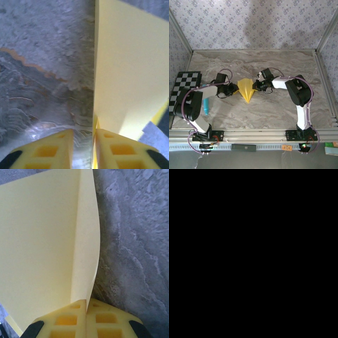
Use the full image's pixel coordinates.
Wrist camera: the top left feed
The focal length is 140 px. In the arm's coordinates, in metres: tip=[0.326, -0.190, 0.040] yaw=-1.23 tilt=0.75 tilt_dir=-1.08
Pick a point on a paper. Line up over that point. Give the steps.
Paper: pixel (136, 70)
Where the gripper would land: (61, 120)
Offset right in the image ≈ 0.088 m
Offset up in the image ≈ 0.028 m
Image right, in the arm's axes = (cos(yaw), sin(yaw)) = (cos(-1.23), sin(-1.23)) = (0.334, -0.942)
Image up, in the arm's axes = (-sin(yaw), cos(yaw)) = (0.942, 0.334)
Move = offset right * image right + offset up * image up = 0.088 * (0.334, -0.942) + 0.028 * (0.942, 0.334) = (0.056, -0.074) m
Target = tip + move = (0.326, -0.190) + (0.056, -0.074) = (0.382, -0.264) m
Length of the move = sqrt(0.056^2 + (-0.074)^2) = 0.093 m
Already lined up (within 0.02 m)? 0.093 >= 0.02, so no
